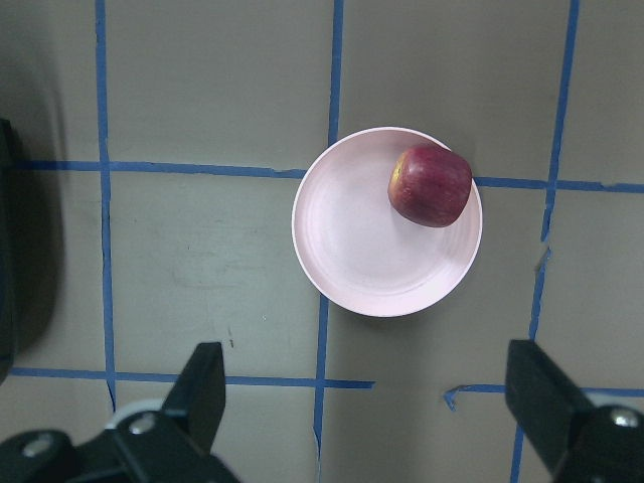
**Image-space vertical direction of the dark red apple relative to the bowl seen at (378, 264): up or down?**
Up.

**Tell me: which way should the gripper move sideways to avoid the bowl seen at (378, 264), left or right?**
Left.

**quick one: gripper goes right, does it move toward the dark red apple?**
Yes.

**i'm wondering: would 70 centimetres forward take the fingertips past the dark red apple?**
Yes.

